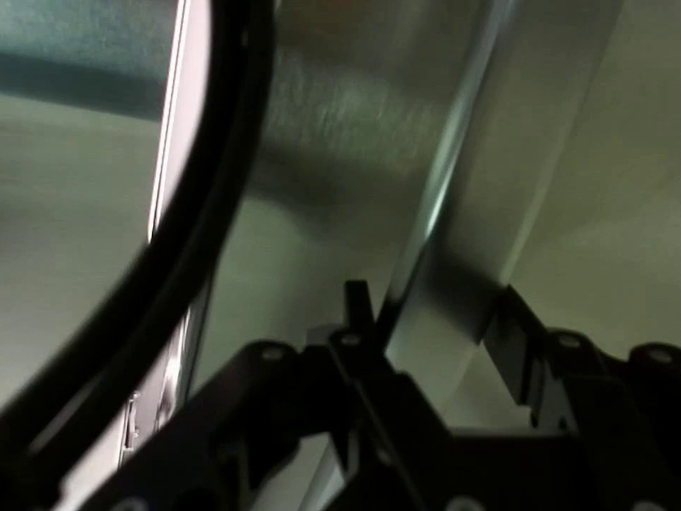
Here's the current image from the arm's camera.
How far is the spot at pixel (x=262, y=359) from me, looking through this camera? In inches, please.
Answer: About 4.5 inches from the camera.
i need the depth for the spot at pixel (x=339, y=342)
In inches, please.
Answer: Its depth is about 4.9 inches.
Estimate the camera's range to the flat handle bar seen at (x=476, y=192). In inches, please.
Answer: Approximately 5.2 inches.
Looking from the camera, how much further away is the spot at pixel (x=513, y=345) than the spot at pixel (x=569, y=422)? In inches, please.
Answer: The spot at pixel (x=513, y=345) is 1.9 inches farther back.
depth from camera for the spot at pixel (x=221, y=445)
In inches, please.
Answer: Roughly 3.6 inches from the viewpoint.
